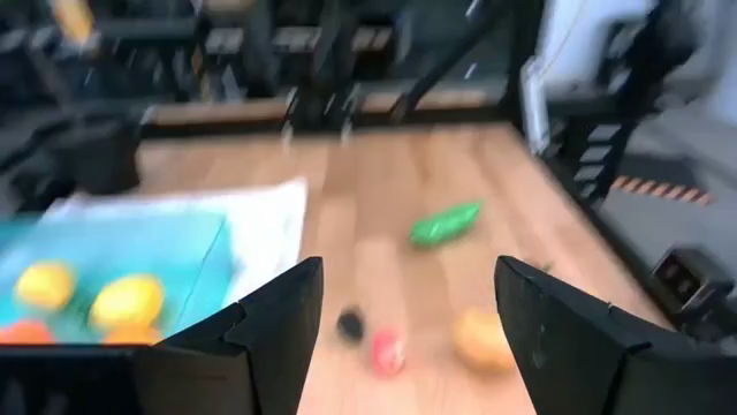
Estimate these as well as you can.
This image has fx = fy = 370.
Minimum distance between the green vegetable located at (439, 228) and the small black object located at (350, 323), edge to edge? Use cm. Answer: 12
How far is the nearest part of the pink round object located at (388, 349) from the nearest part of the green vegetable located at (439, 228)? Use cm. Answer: 13
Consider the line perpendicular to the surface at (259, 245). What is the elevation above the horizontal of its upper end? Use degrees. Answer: 89
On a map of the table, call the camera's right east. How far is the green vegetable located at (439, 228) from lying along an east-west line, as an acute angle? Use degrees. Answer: 24
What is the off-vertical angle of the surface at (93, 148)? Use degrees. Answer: 6
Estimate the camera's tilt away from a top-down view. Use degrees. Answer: 54
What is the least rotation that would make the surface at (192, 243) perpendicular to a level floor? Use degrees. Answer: 4
